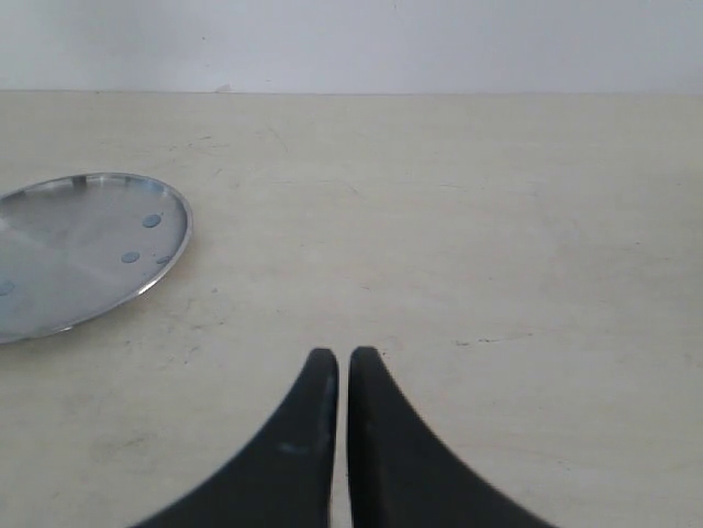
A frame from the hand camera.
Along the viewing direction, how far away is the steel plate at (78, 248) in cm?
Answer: 43.3 cm
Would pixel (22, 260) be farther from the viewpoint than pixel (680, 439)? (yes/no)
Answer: yes
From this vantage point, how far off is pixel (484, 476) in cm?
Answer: 27.4 cm
